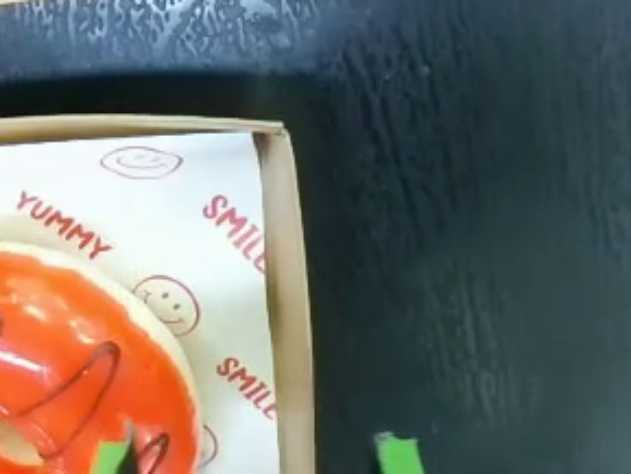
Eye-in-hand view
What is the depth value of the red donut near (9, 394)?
about 0.160 m
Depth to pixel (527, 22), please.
about 0.165 m
